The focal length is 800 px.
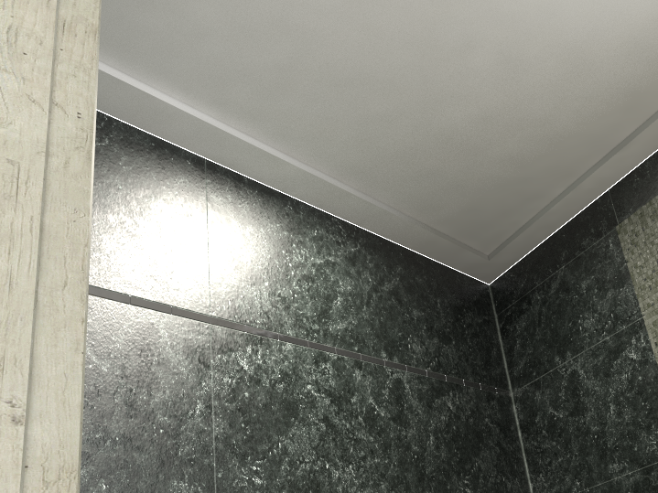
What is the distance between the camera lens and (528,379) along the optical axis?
12.7 ft

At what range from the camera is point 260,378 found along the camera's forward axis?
8.99ft

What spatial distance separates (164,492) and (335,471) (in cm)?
71

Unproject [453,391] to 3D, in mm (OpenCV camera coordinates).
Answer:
(559, 655, 3606)

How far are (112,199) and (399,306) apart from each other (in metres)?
1.41

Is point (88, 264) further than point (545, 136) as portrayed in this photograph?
No

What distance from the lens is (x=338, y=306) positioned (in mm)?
3196

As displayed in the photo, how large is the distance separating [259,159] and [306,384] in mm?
821

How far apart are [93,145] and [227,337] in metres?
1.65

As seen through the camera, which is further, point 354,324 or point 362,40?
point 354,324

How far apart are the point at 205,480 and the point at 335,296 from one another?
985 millimetres

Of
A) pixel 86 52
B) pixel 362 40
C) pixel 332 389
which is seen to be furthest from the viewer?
pixel 332 389

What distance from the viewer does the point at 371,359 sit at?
3228 mm

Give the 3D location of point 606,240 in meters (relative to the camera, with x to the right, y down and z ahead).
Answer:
(1.22, -0.02, 3.41)

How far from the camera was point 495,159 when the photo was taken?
10.4ft

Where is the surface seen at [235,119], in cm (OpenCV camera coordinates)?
(-31, -43, 280)

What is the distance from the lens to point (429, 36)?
8.10 feet

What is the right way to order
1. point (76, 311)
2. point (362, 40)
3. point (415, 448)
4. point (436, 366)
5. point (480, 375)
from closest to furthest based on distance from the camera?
point (76, 311) < point (362, 40) < point (415, 448) < point (436, 366) < point (480, 375)

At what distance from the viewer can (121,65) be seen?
2511mm

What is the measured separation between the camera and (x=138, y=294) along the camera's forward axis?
2500 millimetres

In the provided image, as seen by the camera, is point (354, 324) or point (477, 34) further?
point (354, 324)

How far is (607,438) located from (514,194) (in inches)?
44.5

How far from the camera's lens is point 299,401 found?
2.84m
